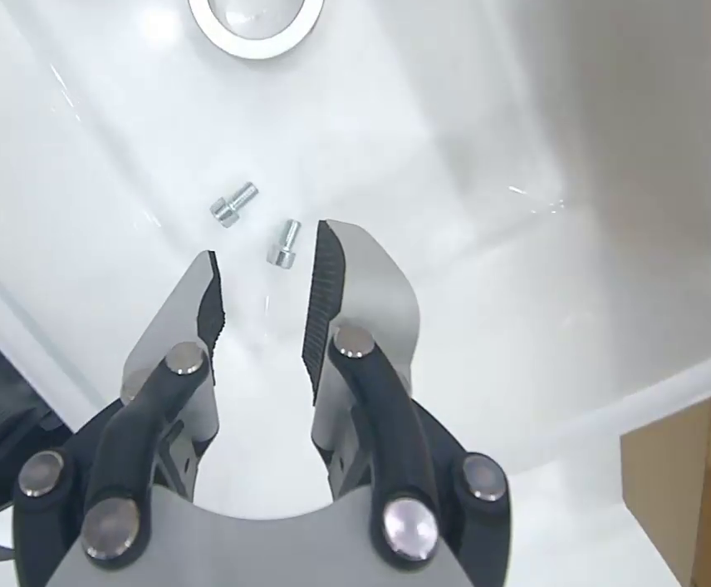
1. How far into the scene is point (667,70), counting from the camera, in inches? Roughly is fine.
7
2. Seen from the camera, which is farther off, point (145,498) or point (237,344)?
point (237,344)
3. How far does point (667,70) sit from point (2,51), in inches? Roughly is fine.
12
4. Find the depth of point (364,3). (in inches) Roughly is fine.
6
